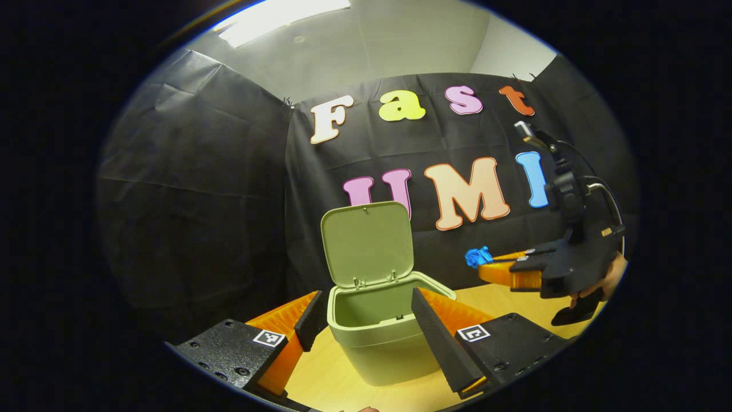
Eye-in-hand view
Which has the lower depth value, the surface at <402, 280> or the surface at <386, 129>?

surface at <402, 280>

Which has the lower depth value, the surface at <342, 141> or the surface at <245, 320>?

surface at <245, 320>

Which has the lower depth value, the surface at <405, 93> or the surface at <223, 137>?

surface at <223, 137>

